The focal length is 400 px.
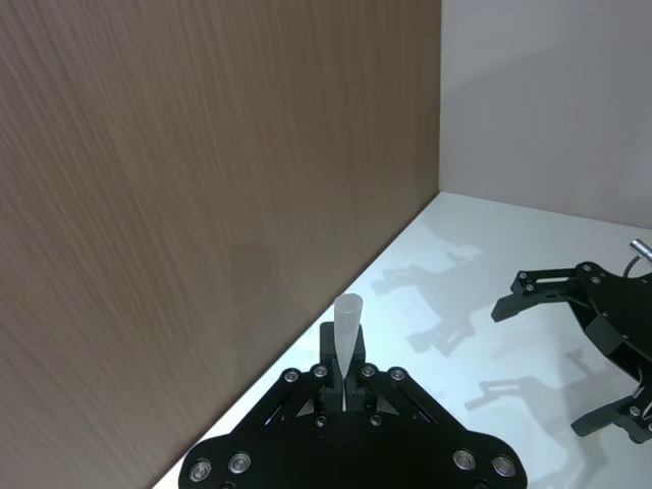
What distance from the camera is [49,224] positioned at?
0.26 meters

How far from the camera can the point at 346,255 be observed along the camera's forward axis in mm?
595

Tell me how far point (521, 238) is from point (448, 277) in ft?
0.54

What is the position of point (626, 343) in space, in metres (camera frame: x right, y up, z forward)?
(0.181, -0.059, 0.238)

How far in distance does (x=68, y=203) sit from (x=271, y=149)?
0.20 meters

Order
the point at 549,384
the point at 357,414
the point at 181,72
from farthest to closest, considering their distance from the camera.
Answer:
the point at 549,384 → the point at 181,72 → the point at 357,414

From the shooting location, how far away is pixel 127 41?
27.0cm

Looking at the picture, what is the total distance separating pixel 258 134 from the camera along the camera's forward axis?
0.39m

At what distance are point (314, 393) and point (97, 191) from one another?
0.742 ft

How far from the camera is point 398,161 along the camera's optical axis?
0.65 metres

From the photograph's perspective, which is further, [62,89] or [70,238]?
[70,238]

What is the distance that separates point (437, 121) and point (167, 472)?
26.41 inches

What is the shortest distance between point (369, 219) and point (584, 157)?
14.04 inches

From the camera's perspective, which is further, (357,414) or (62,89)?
(62,89)

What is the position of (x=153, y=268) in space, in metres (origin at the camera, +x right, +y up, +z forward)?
(-0.144, -0.018, 0.334)

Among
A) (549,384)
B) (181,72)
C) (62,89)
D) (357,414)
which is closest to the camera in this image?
(357,414)

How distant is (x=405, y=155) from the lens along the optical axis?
2.181ft

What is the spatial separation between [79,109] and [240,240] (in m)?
0.19

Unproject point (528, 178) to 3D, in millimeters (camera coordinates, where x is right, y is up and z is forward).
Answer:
(359, 120, 704)

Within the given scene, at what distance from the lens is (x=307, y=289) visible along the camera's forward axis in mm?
531

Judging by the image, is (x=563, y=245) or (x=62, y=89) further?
(x=563, y=245)

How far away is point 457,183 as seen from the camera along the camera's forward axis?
0.79 meters

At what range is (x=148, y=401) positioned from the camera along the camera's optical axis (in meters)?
0.36
